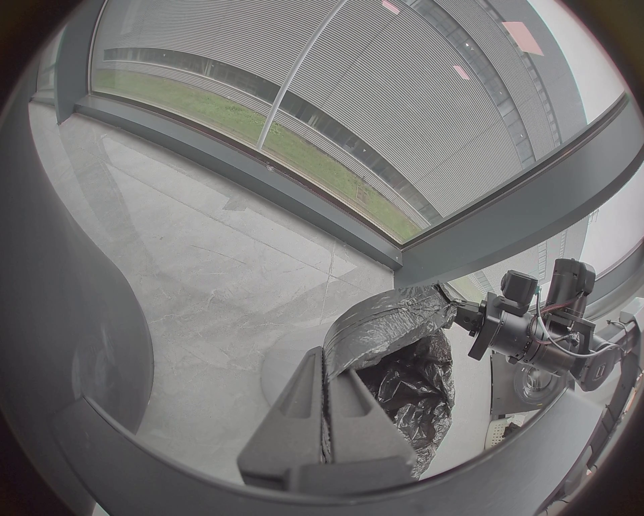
Seen from the camera, the surface at (229,226) lies at a depth of 0.339 metres.
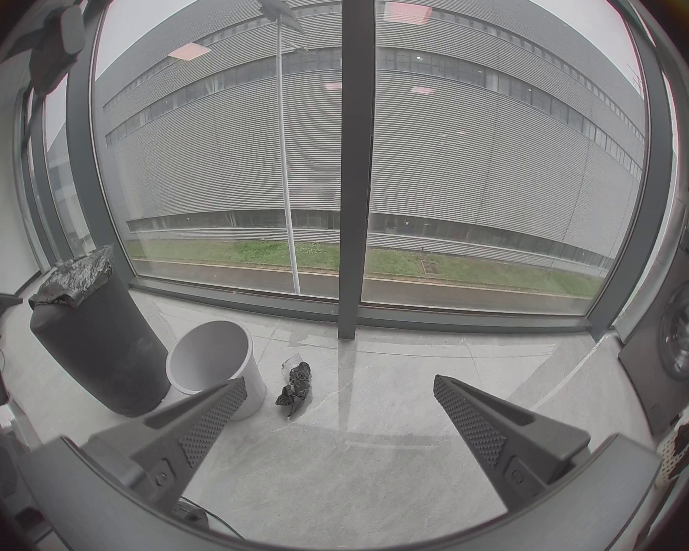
Seen from the camera, the surface at (159,357) lies at a depth of 0.466 metres.
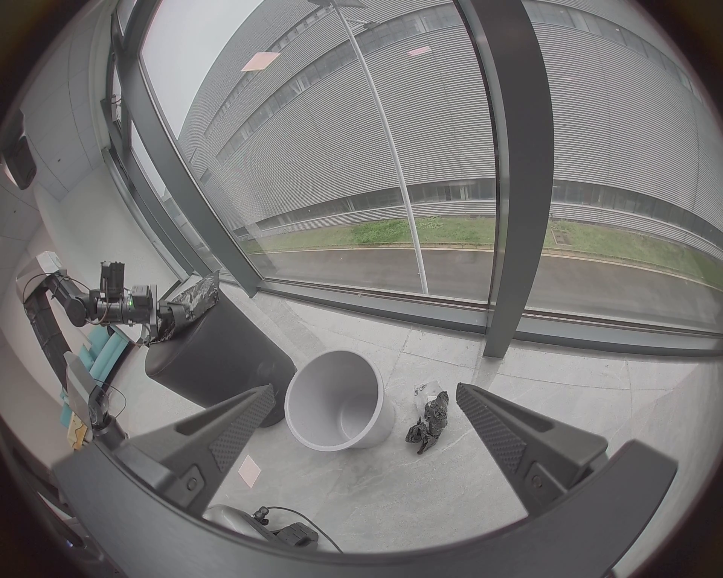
Seen from the camera, the surface at (480,187) lies at a depth of 0.371 metres.
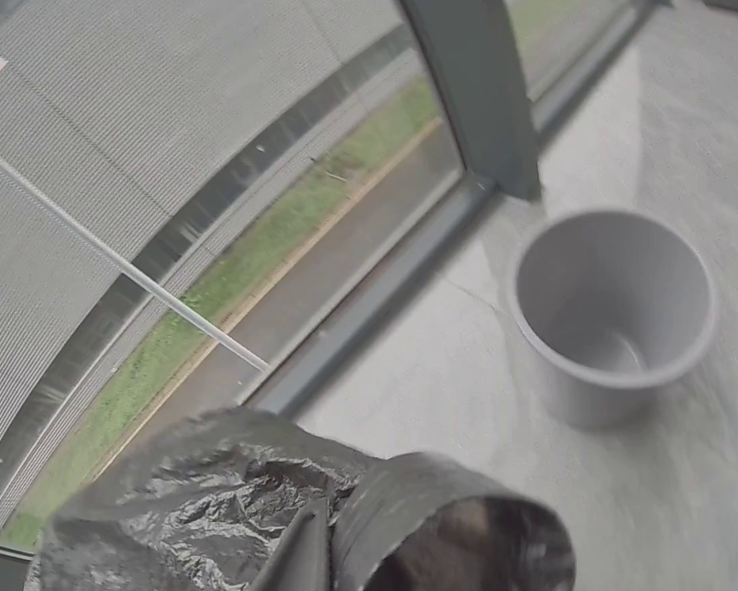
Seen from the camera, the surface at (210,278) lies at a depth of 0.544 metres.
